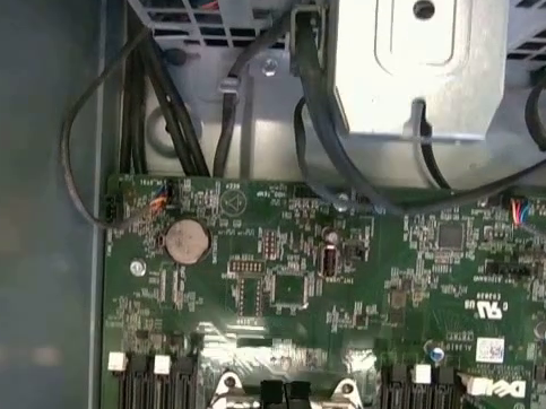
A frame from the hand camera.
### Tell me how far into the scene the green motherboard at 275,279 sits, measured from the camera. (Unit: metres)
0.210 metres.

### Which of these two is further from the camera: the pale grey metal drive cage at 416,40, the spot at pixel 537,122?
The spot at pixel 537,122.

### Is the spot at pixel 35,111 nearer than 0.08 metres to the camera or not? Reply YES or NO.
NO.

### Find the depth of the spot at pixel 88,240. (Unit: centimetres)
19.7 centimetres.

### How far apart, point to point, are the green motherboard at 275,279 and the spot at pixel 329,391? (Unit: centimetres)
5.9 centimetres.

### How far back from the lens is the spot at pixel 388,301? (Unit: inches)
8.3 inches.

